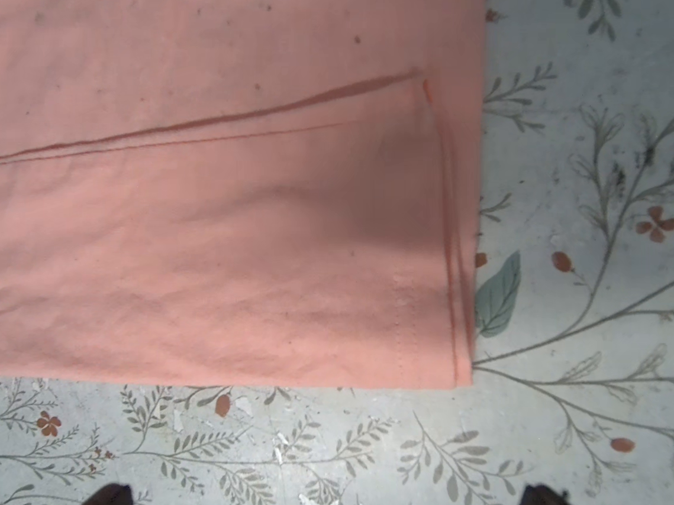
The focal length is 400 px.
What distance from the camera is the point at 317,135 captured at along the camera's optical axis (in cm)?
16.7

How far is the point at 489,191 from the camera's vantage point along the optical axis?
15.8cm

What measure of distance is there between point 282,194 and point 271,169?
0.036ft

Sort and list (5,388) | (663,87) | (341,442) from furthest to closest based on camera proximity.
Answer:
(5,388) > (341,442) > (663,87)

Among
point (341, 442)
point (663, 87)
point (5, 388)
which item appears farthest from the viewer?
point (5, 388)

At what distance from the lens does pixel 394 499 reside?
6.75 inches

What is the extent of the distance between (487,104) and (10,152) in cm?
21.8

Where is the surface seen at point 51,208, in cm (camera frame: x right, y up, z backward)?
(-13.7, 1.9, -18.9)

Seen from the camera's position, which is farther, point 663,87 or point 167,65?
point 167,65

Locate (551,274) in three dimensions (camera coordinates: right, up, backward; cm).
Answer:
(8.2, -0.8, -15.5)

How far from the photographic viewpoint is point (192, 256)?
7.05 inches

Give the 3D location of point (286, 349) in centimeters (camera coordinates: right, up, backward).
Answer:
(-2.3, -4.1, -17.4)

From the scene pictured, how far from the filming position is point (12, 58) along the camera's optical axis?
0.618 feet

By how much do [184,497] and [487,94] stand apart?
0.218m

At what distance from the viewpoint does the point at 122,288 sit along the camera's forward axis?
0.186 meters

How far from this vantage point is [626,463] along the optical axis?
0.505 ft

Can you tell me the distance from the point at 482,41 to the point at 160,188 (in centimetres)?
14.3

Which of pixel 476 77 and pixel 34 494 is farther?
pixel 34 494

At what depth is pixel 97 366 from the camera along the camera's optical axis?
7.57 inches

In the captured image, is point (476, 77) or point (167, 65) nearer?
point (476, 77)

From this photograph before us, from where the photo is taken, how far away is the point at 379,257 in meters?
0.164

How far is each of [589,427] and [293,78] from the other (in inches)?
6.94

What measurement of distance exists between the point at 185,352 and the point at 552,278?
0.526 feet
